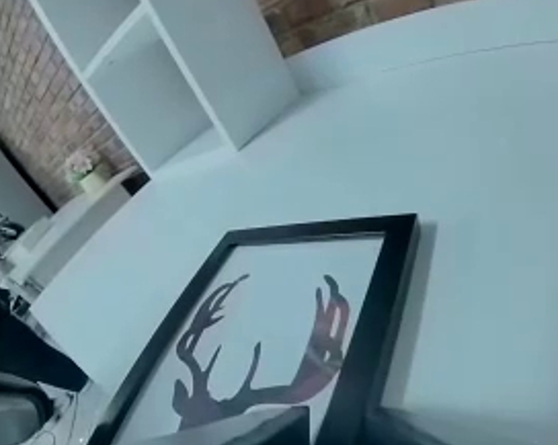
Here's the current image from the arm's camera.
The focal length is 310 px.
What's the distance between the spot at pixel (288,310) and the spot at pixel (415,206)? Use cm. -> About 11.0 centimeters apart.
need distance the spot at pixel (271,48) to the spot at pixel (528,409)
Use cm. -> It comes to 63.7 centimeters.
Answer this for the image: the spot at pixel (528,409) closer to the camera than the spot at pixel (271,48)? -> Yes
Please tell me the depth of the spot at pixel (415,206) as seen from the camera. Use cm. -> Estimated at 19.2 centimeters.
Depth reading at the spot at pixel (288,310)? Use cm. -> 15.1 centimeters.
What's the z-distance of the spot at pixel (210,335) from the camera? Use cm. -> It's roughly 16.0 centimeters from the lens.
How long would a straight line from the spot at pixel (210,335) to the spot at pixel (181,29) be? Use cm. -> Looks like 43.6 centimeters.
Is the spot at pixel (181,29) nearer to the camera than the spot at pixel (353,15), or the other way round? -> Should be the spot at pixel (181,29).
